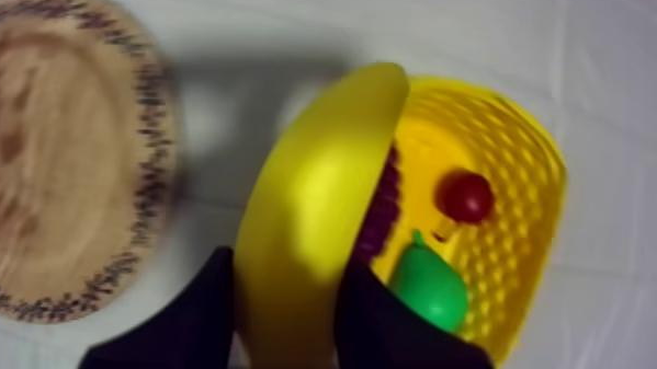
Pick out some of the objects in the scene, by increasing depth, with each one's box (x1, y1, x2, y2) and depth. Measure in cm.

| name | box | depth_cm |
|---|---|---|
| green toy pear | [389, 231, 467, 332] | 32.0 |
| red toy cherry | [437, 171, 495, 223] | 32.7 |
| yellow plastic basket | [373, 78, 566, 364] | 34.7 |

